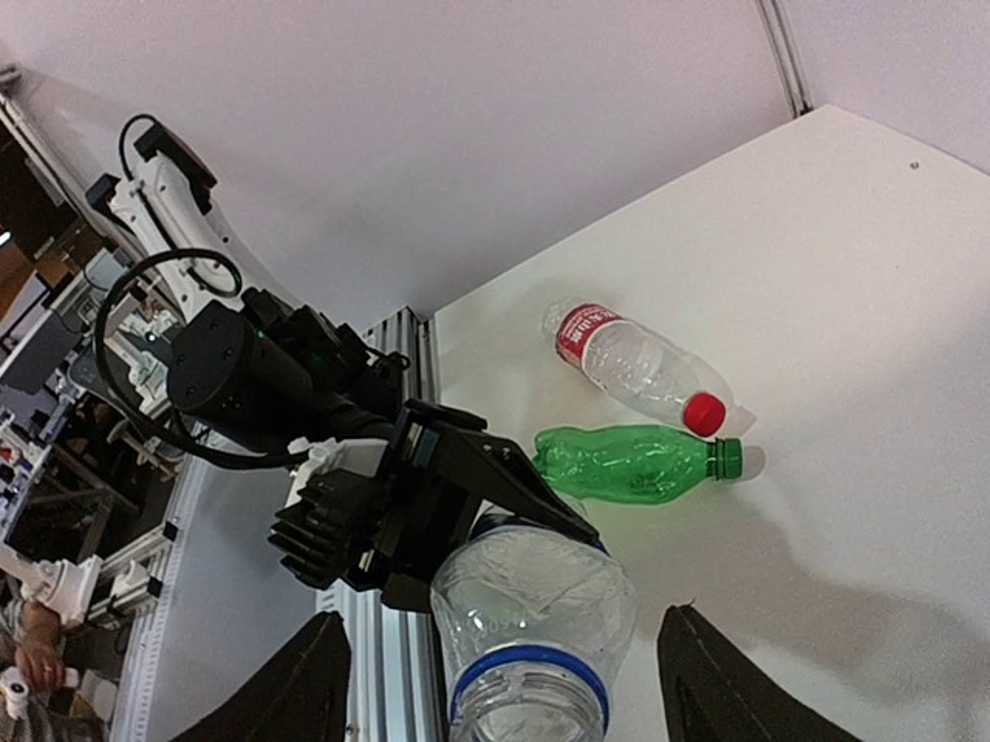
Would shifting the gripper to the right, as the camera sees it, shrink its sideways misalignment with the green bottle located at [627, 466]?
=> yes
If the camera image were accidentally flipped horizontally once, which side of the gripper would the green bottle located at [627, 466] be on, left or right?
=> left
